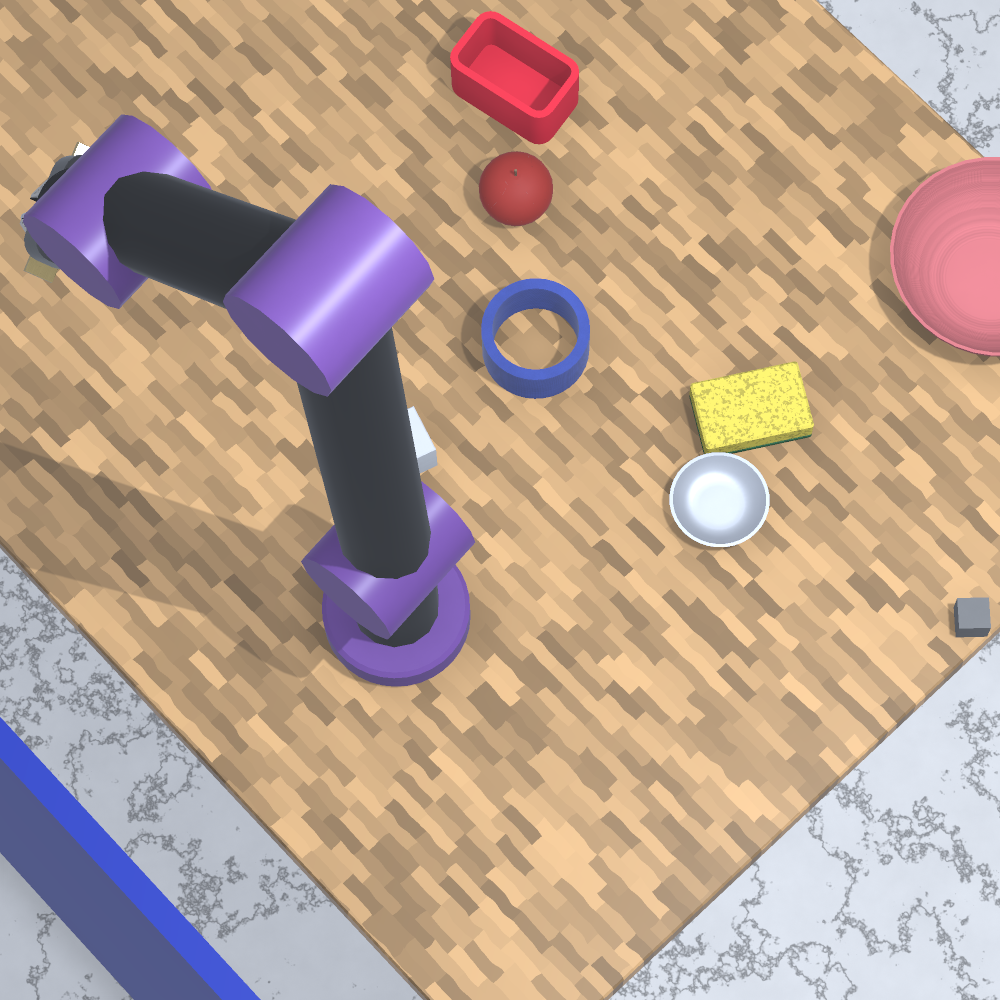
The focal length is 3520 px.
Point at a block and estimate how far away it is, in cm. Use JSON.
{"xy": [972, 617], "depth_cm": 301.1}
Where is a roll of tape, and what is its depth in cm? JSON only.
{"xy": [535, 299], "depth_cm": 311.3}
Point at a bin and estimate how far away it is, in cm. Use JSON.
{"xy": [514, 77], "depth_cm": 320.2}
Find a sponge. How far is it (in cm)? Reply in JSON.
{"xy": [751, 409], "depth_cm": 307.1}
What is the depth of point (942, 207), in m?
3.13
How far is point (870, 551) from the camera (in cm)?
305.9
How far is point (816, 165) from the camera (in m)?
3.17
